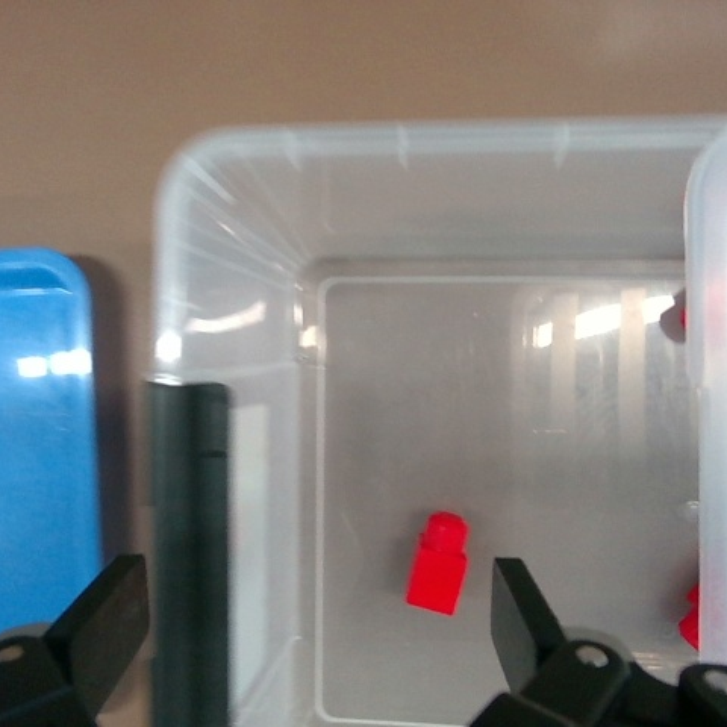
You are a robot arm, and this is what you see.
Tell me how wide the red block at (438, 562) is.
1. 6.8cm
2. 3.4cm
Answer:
2
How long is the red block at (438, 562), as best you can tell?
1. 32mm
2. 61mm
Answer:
2
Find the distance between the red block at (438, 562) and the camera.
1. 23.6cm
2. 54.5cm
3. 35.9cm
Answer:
3
